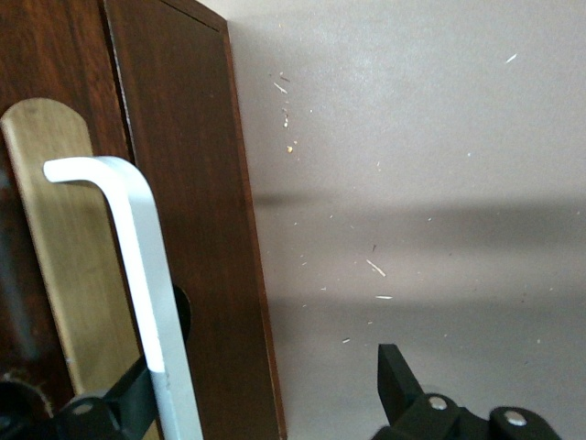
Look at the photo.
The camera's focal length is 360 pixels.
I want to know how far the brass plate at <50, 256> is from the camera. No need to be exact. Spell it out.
Twelve centimetres
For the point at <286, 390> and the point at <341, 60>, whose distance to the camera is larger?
The point at <286, 390>
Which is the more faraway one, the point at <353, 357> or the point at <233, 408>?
The point at <353, 357>
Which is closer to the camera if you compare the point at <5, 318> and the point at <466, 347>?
The point at <5, 318>
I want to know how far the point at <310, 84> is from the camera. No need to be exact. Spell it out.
Twenty-four centimetres
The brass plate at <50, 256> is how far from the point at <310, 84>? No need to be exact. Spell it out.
Eighteen centimetres
